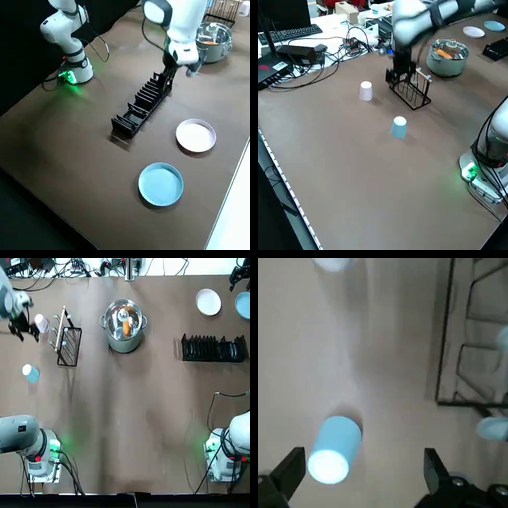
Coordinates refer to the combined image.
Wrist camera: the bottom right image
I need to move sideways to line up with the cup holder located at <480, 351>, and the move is 16 centimetres to the right.
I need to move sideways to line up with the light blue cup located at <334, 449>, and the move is 5 centimetres to the left.
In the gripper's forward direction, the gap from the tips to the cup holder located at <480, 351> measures 16 centimetres.
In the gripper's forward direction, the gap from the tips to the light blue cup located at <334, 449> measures 11 centimetres.
